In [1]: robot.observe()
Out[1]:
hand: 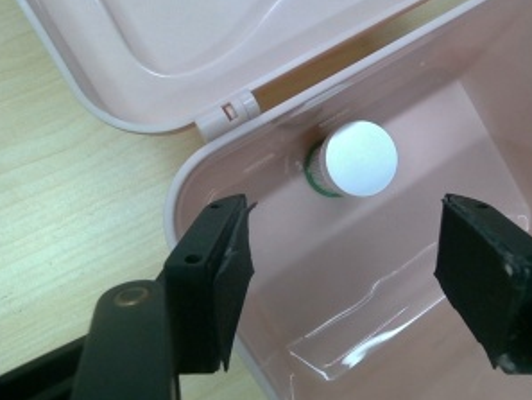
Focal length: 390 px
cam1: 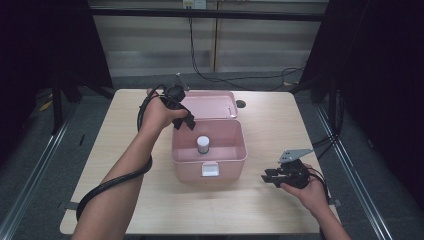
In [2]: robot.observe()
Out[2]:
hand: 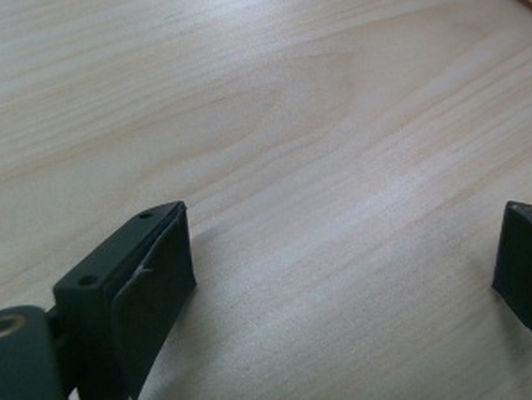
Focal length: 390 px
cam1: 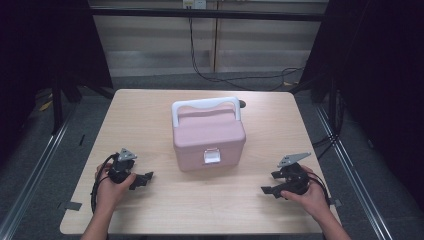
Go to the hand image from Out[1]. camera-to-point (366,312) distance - 25 centimetres
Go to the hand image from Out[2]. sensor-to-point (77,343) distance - 6 centimetres
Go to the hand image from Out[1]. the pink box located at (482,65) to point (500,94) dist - 2 centimetres
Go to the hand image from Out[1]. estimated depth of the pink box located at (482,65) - 24 centimetres
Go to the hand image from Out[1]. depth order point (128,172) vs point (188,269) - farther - point (128,172)
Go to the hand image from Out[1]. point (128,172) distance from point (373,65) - 17 centimetres
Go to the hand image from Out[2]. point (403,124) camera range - 12 centimetres
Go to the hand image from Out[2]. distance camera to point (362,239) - 11 centimetres
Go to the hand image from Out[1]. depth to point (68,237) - 24 centimetres
